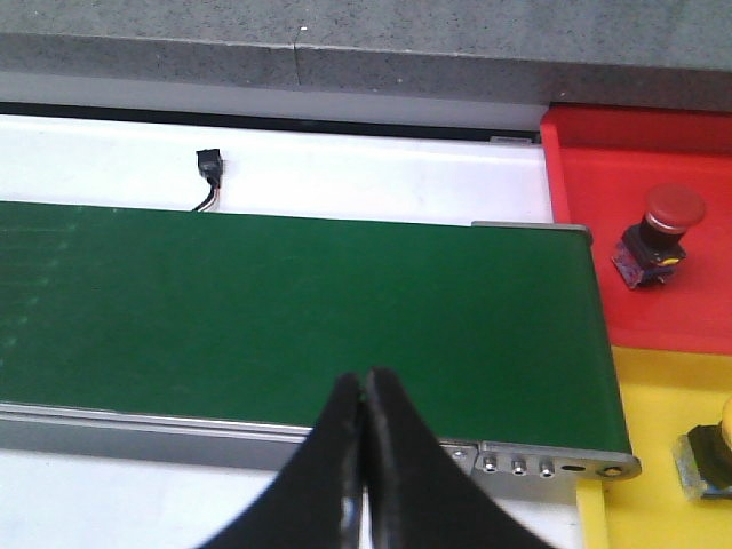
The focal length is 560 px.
In the camera frame (x forward, y right, z up), what are the coordinates of the red button if the origin is placed at the point where the gripper's fingertips meet? Use cm. 25.7, 20.4, 6.8
